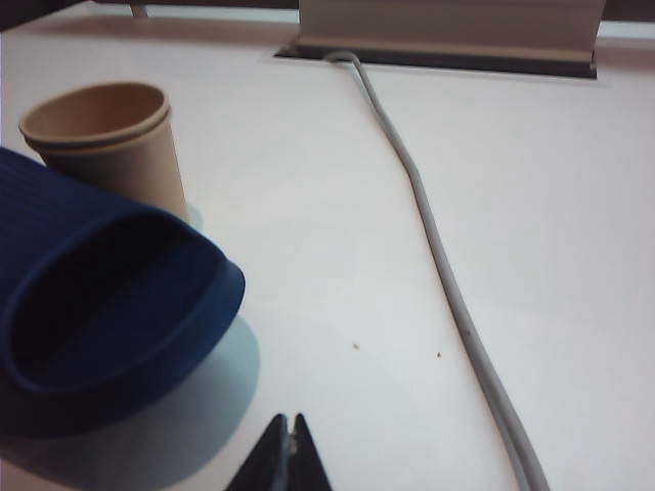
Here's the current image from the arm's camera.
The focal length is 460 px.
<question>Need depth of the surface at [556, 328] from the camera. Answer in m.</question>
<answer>0.244 meters</answer>
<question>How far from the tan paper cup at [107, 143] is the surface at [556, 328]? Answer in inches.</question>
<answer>9.6 inches</answer>
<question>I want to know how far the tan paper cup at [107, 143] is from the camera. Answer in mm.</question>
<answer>225 millimeters</answer>
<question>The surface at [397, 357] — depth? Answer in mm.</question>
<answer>237 millimeters</answer>
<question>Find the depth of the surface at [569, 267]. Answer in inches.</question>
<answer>11.0 inches</answer>
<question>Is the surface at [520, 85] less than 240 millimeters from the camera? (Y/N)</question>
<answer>N</answer>
